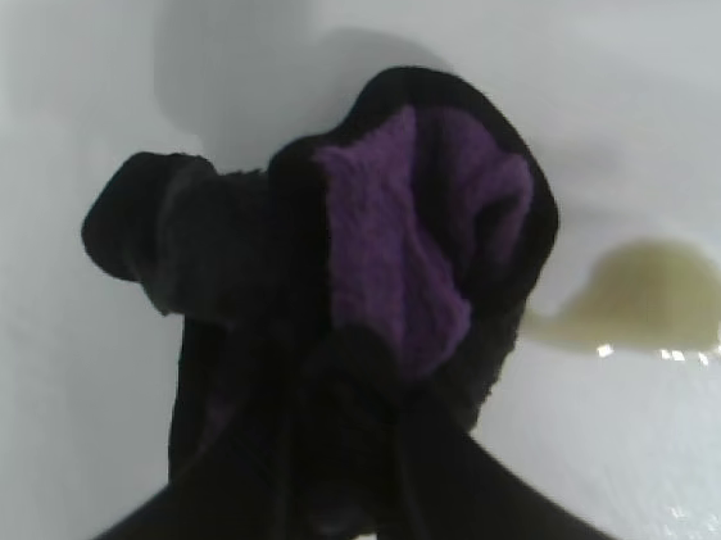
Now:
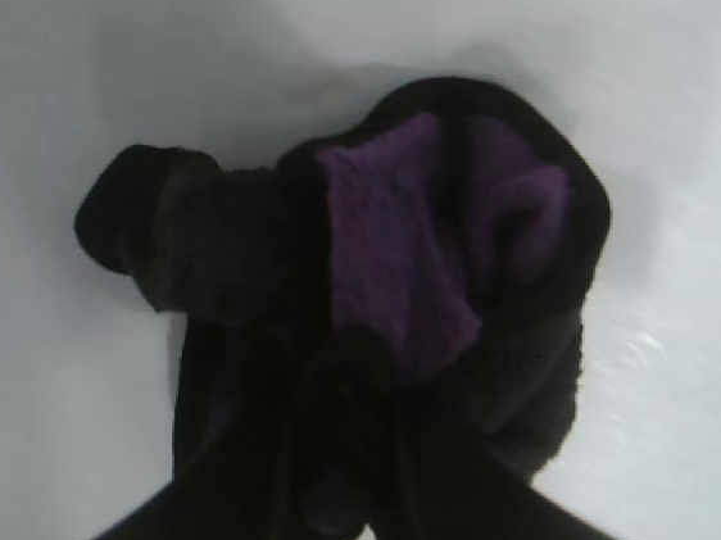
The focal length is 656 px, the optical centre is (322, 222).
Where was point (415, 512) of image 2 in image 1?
on the gripper
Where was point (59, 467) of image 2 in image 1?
out of view
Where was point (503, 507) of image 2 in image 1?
on the gripper
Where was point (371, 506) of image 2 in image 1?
on the gripper
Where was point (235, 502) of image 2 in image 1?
on the gripper
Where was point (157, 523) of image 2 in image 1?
on the gripper
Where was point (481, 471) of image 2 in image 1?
on the gripper
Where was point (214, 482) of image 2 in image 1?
on the gripper
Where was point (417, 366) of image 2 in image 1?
on the gripper
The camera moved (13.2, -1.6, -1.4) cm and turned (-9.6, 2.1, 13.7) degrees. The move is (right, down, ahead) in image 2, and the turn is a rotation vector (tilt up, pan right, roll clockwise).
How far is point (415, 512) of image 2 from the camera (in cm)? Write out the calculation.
Match in image 1: it moves with the camera, so can't triangulate
Depth: about 6.8 cm
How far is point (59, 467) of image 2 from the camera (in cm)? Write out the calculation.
Match in image 1: out of view, so can't triangulate
Depth: about 18.6 cm
